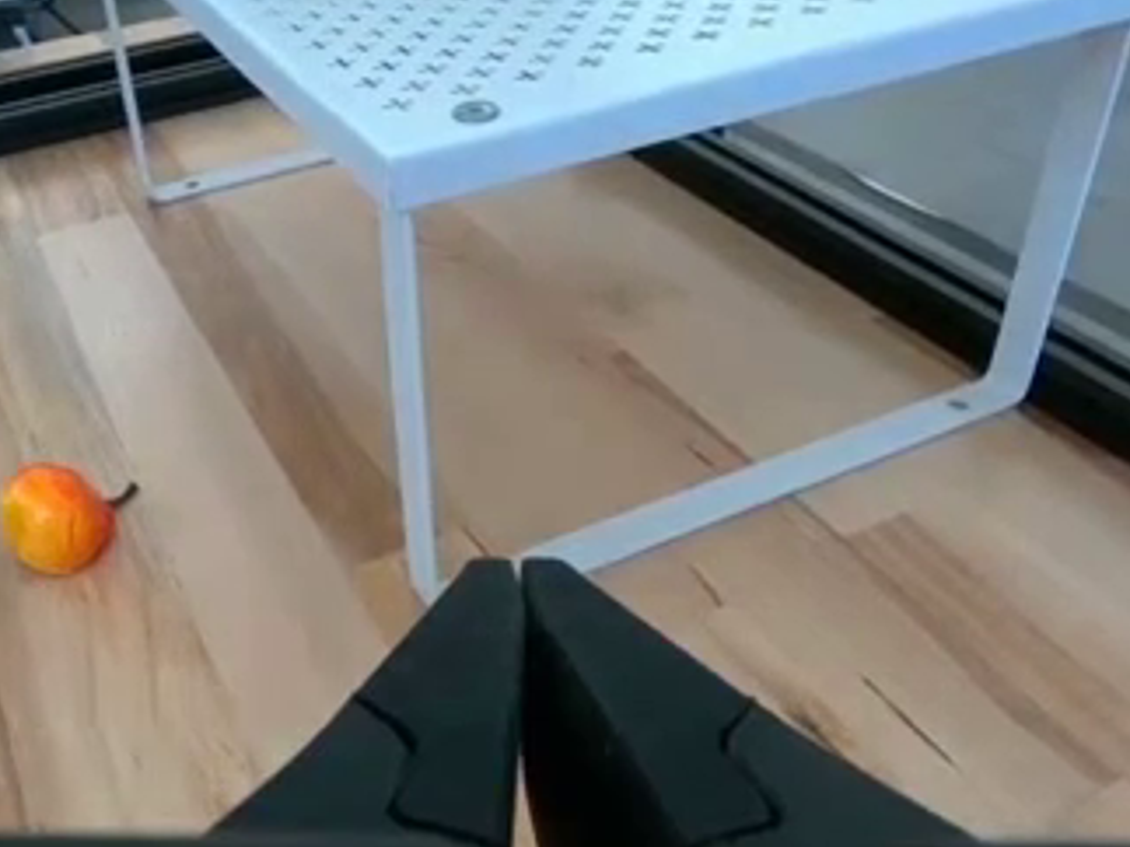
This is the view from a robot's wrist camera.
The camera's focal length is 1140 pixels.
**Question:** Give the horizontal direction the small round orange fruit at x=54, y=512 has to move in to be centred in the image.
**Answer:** right

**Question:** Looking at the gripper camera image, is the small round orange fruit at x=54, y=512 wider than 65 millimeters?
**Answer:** Nope.

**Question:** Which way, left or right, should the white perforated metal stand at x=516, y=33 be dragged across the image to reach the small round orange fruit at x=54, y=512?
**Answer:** left

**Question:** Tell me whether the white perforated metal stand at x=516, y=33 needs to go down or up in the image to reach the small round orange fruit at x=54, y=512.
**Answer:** down

